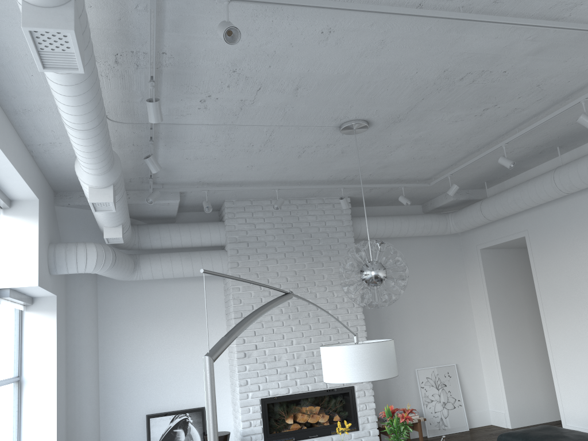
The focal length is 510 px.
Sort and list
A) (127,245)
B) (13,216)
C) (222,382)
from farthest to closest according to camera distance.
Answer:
(222,382), (127,245), (13,216)

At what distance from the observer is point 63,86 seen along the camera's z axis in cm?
229

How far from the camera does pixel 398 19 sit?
2.87 m

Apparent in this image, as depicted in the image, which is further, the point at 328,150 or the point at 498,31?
the point at 328,150

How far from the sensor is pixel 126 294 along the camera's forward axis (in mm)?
6285

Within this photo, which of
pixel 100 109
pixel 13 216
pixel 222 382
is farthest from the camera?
pixel 222 382

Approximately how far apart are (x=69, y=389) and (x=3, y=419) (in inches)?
880

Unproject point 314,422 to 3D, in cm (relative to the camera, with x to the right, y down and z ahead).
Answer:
(24, 236, 597)

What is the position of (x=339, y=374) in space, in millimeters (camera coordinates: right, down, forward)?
(246, 843, 2783)

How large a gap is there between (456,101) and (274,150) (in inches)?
65.5

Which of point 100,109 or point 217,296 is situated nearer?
point 100,109

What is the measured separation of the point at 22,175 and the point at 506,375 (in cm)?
636

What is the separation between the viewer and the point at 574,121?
4.79 metres

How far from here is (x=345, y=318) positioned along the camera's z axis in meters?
6.34

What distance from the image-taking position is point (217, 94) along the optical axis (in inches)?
140

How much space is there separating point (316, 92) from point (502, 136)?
2.33 metres

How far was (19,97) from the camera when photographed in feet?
10.9

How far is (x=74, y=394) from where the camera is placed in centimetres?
564

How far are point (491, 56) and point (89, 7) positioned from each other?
8.18 ft

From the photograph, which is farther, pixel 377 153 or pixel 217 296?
pixel 217 296

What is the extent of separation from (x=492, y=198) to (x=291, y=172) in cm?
268

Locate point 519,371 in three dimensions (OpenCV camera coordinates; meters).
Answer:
(3.12, 2.09, 7.05)

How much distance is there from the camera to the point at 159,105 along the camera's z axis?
3091 mm
